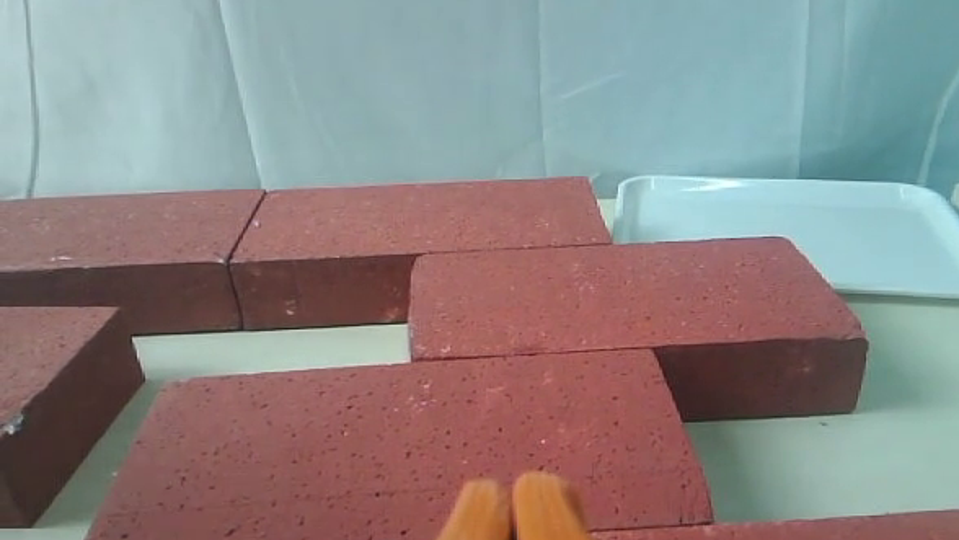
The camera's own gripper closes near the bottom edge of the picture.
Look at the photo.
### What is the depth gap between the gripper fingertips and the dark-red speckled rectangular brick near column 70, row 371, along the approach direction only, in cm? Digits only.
27.2

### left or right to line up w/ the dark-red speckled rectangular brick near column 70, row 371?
left

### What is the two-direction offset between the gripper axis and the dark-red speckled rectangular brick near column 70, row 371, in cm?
22.0 left, 9.1 down

